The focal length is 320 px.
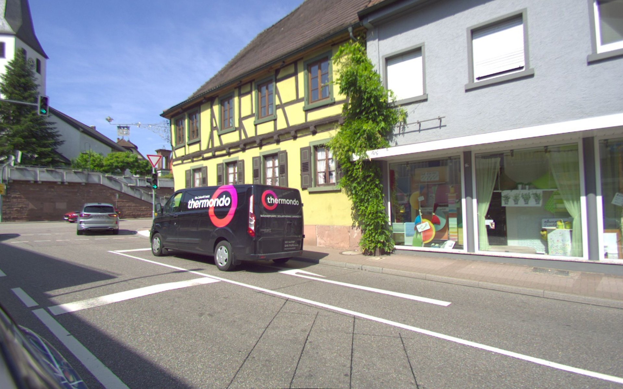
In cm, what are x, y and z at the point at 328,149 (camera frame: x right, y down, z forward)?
(71, -142, 1075)

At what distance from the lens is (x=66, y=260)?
27.0ft

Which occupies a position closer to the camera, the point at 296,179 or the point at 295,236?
the point at 295,236

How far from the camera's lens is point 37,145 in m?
36.9

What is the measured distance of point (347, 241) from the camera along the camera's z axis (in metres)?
10.0

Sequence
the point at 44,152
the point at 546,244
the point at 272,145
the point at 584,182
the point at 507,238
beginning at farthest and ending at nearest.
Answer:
1. the point at 44,152
2. the point at 272,145
3. the point at 507,238
4. the point at 546,244
5. the point at 584,182

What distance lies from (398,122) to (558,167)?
3.79m

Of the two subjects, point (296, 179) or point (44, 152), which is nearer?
point (296, 179)

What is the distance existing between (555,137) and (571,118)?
3.43ft

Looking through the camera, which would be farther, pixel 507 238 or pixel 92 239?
pixel 92 239

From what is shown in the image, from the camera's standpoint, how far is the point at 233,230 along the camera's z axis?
275 inches

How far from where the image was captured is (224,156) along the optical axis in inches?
572

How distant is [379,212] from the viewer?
881cm

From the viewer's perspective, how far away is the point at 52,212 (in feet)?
111

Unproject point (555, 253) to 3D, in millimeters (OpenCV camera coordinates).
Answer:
(5222, 1221, 6799)

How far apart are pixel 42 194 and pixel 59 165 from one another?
630 cm

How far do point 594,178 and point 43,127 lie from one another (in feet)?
170

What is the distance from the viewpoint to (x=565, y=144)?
737 centimetres

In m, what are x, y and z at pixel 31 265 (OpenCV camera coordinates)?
(-6.38, 1.63, 7.50)

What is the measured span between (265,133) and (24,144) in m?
38.7

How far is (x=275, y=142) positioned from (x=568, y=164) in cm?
873

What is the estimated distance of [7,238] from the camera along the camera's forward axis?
1457cm

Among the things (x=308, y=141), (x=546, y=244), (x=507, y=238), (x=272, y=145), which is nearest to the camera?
(x=546, y=244)
